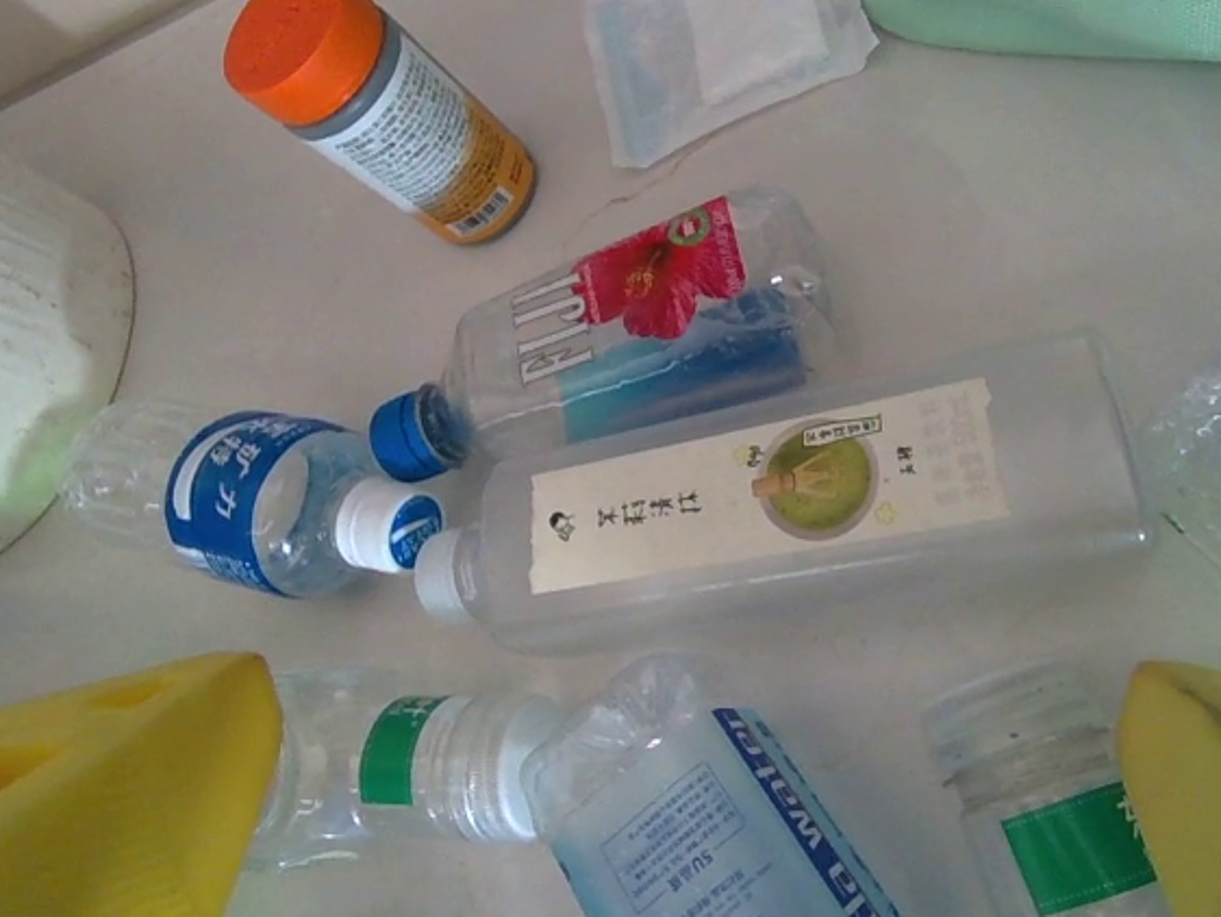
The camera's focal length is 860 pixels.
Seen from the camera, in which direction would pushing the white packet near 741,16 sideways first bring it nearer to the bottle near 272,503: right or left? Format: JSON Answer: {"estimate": "left"}
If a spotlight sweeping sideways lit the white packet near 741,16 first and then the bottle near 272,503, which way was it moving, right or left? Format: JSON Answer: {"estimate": "left"}
